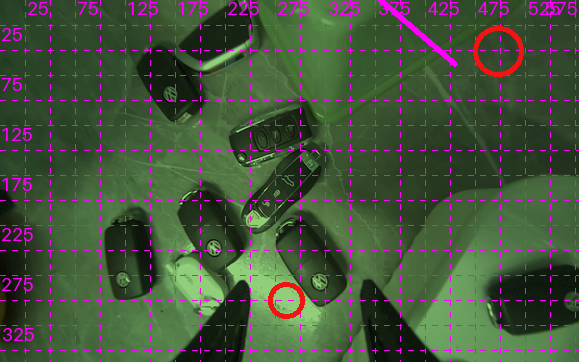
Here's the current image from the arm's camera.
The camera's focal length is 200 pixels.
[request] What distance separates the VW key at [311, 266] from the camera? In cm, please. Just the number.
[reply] 16
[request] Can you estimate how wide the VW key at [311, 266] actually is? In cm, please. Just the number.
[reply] 3
